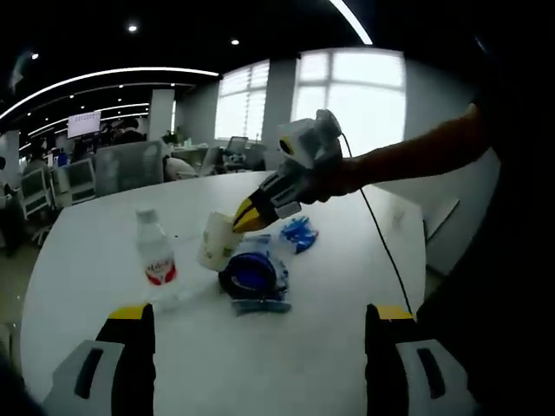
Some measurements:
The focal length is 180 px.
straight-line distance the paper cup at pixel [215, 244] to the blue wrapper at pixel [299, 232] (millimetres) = 297
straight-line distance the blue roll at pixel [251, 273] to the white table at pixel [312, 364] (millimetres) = 212
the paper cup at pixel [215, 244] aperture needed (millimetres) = 58
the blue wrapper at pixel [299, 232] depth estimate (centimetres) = 52.3
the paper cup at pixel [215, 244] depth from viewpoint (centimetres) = 27.9
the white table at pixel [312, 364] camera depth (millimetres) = 204
